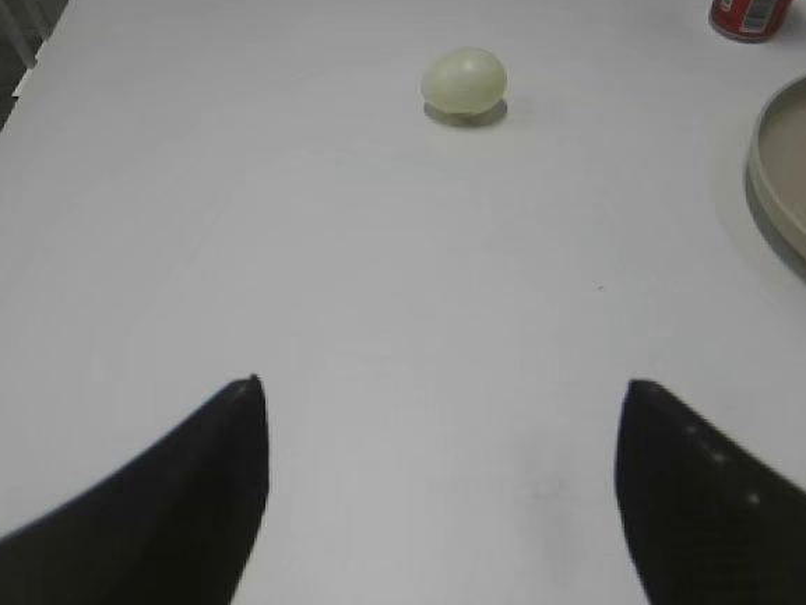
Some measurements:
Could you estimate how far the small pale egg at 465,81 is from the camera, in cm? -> around 45.5 cm
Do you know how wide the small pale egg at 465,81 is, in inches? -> around 2.2 in
